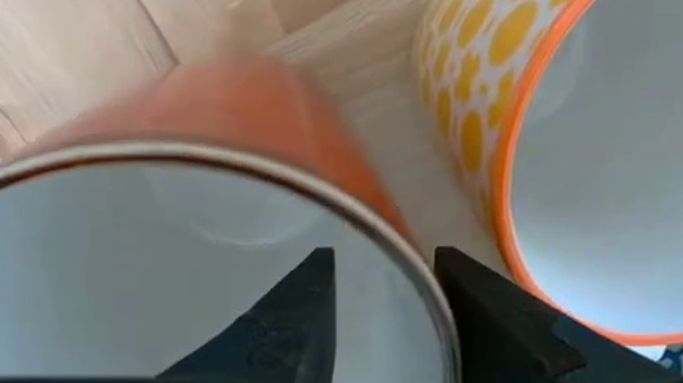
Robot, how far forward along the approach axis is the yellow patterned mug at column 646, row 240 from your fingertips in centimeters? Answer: 1.9 centimetres.
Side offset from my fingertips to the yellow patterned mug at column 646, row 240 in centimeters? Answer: Right: 6.5 centimetres.
